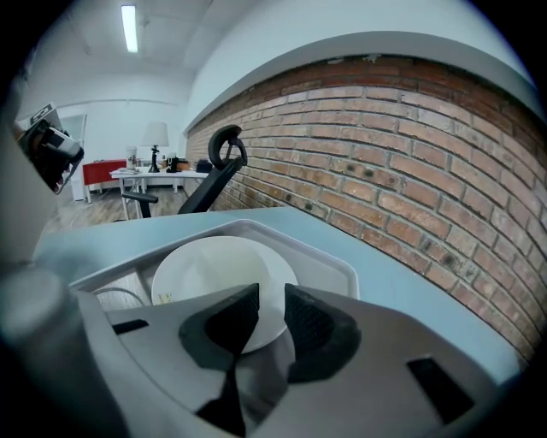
[request] Estimate the distance from the camera to the tray at <328, 261>.
[reply] Approx. 0.199 metres
[request] Could you tell me how far apart the surface at <364, 157> and the surface at <194, 145> really are?
[reply] Approx. 2.514 metres
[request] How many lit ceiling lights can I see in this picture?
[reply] There is one lit ceiling light in view.
[request] distance from the surface at <162, 154> to the tray at <328, 261>?
[reply] Approx. 3.879 metres
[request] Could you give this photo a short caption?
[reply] A robot gripper hovers over a tabletop in a room with a brick wall.
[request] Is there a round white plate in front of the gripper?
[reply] Yes, a round white plate is sitting in front of the gripper.
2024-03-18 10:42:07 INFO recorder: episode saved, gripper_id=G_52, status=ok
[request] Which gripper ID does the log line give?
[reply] The log line gives the gripper ID as G_52.
